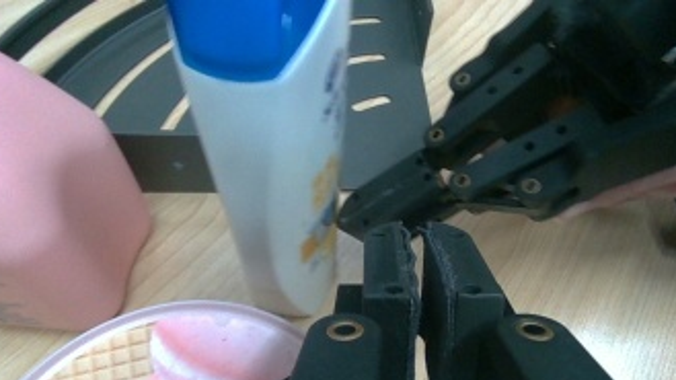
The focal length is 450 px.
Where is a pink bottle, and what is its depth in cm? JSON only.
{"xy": [44, 220], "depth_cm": 13.3}
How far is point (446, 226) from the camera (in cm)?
10.8
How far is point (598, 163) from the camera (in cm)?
12.8
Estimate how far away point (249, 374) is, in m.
0.115
